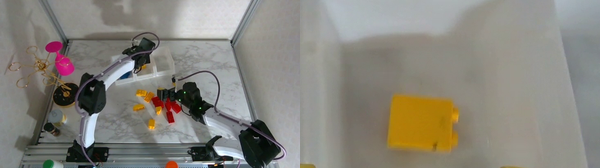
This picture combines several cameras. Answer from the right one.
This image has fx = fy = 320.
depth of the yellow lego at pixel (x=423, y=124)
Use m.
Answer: 0.196 m
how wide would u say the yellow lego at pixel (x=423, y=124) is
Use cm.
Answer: 4.0 cm
